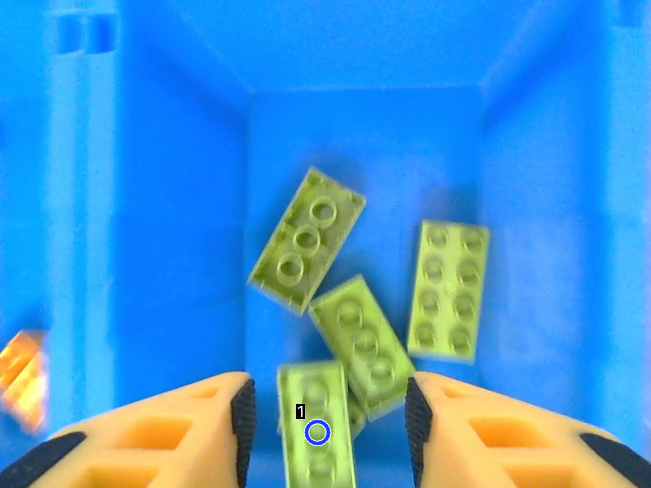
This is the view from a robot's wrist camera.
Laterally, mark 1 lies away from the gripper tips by 6 mm to the left.
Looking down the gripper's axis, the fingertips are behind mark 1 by 56 mm.
